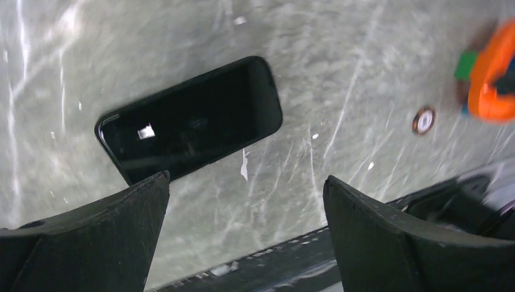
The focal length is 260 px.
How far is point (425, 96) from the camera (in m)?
0.34
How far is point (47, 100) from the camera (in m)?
0.19
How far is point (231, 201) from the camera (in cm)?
27.9
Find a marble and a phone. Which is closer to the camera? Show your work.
Marble: at (362, 55), depth: about 27.7 cm
Phone: at (177, 130), depth: about 22.5 cm
Comparison: 22.5 < 27.7
Closer: phone
